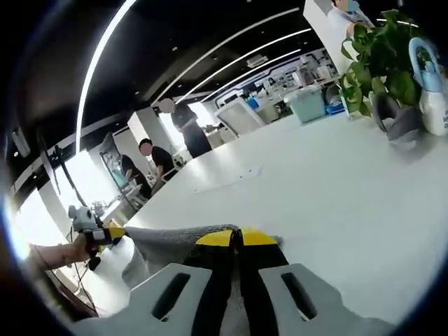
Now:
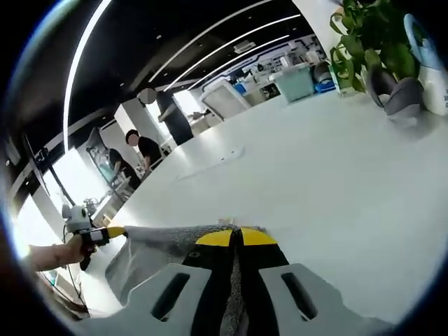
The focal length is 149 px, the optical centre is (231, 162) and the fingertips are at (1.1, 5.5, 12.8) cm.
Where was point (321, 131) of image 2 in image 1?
[331, 155]
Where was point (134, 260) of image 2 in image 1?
[149, 265]
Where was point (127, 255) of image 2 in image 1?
[140, 259]
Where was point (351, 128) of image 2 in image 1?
[356, 152]
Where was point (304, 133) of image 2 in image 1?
[315, 156]
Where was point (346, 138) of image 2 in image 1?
[352, 162]
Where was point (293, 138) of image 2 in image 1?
[306, 161]
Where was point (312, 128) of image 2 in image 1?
[323, 151]
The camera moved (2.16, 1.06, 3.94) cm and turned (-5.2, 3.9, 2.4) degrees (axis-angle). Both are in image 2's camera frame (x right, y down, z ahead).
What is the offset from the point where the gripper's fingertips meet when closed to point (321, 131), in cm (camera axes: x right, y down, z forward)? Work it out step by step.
Same point in image 1: (331, 155)
Lens distortion: too large to triangulate
Estimated depth: about 25.4 cm
Right of the camera: about 18.0 cm
Down from the camera: about -6.2 cm
Offset = (right, down, depth) - fingertips = (18.0, -6.2, 25.4) - (1.1, 5.5, 12.8) = (16.9, -11.7, 12.6) cm
Between the fingers? no
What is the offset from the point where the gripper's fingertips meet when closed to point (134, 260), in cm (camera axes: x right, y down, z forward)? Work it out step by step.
Same point in image 1: (149, 265)
Lens distortion: too large to triangulate
Estimated depth: about 17.4 cm
Right of the camera: about -17.1 cm
Down from the camera: about 17.2 cm
Offset = (right, down, depth) - fingertips = (-17.1, 17.2, 17.4) - (1.1, 5.5, 12.8) = (-18.2, 11.7, 4.6) cm
Between the fingers? no
